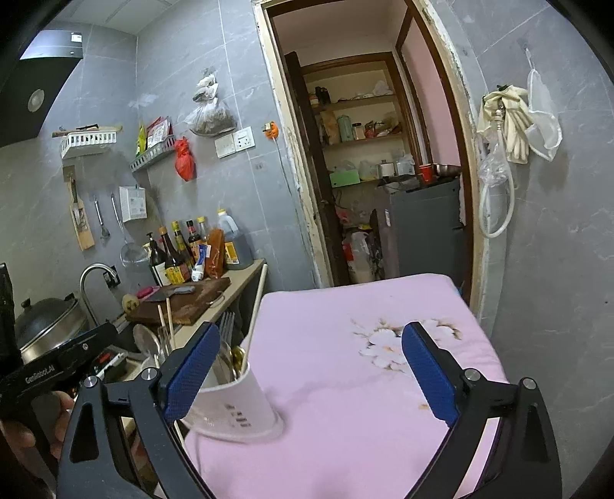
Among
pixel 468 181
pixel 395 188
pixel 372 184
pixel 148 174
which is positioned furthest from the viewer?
pixel 372 184

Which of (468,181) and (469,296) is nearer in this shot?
(468,181)

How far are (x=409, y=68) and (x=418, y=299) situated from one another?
1922 mm

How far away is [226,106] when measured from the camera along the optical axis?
2.531 feet

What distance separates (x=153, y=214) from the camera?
965 millimetres

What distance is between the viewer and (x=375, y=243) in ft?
6.118

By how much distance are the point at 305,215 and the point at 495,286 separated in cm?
93.0

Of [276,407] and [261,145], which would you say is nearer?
[276,407]

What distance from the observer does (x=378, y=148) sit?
195.7cm

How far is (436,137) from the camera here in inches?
54.02

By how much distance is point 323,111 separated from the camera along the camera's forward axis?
1848 mm

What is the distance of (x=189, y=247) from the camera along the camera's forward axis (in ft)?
3.246

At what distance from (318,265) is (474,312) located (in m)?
0.818

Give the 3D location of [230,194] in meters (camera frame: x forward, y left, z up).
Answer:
(0.925, 0.324, 0.268)

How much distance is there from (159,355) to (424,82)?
6.459ft

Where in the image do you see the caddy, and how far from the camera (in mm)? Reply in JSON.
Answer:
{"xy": [234, 407], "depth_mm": 227}

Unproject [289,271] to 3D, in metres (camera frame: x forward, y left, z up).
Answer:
(1.011, 0.082, -0.057)

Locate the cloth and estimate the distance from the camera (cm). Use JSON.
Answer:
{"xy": [365, 384], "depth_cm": 32.0}

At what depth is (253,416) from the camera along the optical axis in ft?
0.784
